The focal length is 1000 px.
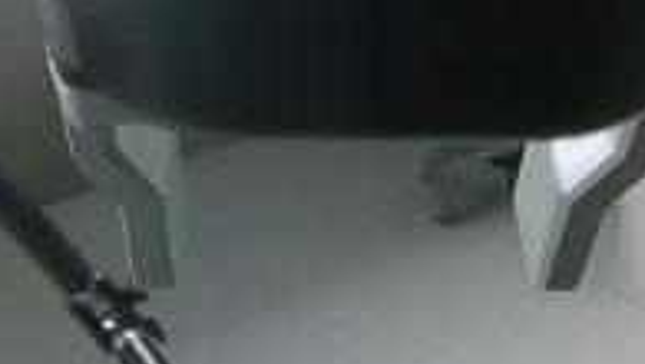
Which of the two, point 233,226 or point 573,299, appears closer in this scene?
point 573,299

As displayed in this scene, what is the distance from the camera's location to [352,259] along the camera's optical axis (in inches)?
83.89

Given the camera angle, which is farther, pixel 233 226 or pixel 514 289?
pixel 233 226

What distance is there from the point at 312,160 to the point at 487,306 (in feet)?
2.503

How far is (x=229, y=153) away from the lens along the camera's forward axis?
2.643 meters

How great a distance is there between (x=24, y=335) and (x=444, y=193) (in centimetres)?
93.1

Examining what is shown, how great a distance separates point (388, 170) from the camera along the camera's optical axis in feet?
8.096

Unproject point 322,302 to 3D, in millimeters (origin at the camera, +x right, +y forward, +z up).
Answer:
(0, 2000, -241)

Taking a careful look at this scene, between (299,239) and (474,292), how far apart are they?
43.5cm

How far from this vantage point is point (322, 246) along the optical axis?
218.7cm

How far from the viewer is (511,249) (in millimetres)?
2107

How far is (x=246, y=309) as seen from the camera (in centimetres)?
200.2

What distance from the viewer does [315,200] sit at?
237.0 cm

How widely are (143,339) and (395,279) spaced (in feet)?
4.186

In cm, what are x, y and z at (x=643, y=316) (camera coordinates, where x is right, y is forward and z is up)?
(58.9, 187.3, -24.7)

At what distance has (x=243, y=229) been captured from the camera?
2.288 meters

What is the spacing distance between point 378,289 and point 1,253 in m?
0.897

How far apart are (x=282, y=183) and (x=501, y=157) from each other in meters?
0.553

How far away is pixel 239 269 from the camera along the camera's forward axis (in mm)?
2138

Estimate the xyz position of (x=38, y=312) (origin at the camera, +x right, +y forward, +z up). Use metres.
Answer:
(-0.593, 2.067, -0.273)
